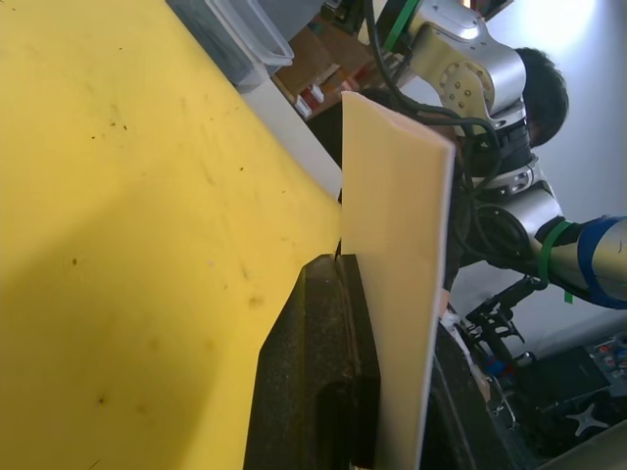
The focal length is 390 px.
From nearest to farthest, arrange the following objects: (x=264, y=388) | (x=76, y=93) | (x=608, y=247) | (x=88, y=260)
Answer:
(x=264, y=388) < (x=88, y=260) < (x=76, y=93) < (x=608, y=247)

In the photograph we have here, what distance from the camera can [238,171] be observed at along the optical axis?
28.5cm

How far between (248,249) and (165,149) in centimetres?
7.6

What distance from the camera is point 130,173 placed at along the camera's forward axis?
0.625ft

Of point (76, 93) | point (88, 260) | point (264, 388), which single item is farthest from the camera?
point (76, 93)

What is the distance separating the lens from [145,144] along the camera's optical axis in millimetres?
213

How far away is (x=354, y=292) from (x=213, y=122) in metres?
0.258

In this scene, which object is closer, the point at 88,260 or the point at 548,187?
the point at 88,260

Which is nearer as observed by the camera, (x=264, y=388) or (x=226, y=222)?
(x=264, y=388)

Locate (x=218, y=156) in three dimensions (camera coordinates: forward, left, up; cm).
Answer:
(27.4, 6.6, 5.7)

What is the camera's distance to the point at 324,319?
65 mm

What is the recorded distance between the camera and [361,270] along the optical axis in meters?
0.074

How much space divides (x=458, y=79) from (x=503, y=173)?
92 millimetres

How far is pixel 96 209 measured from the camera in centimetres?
16.1

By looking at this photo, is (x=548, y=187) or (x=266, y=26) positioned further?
(x=266, y=26)

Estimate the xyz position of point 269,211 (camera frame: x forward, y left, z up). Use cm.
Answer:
(29.3, 3.2, 1.9)

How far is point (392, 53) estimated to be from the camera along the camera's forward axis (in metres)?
0.361

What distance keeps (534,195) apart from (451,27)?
16.3cm

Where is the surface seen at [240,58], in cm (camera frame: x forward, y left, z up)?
(40.6, 7.6, 18.8)

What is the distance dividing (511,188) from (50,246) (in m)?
0.348

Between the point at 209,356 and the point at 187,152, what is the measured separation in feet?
0.440

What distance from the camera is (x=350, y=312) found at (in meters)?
0.066

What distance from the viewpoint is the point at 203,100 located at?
30.2 centimetres
